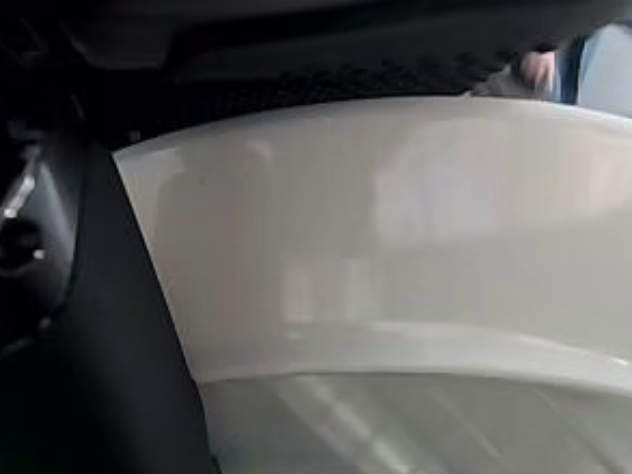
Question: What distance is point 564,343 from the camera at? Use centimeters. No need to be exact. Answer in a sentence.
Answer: The depth of point 564,343 is 9 cm.

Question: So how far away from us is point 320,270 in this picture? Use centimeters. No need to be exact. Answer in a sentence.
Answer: From the viewpoint of this photo, point 320,270 is 8 cm away.

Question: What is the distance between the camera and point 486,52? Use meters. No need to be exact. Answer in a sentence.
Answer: The camera sees point 486,52 at a depth of 0.07 m.

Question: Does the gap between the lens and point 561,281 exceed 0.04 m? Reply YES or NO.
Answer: YES

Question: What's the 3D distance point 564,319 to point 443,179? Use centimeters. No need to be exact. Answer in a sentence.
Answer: The segment joining point 564,319 and point 443,179 has a length of 3 cm.

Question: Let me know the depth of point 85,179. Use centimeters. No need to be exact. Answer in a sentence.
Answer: Point 85,179 sits 6 cm from the camera.

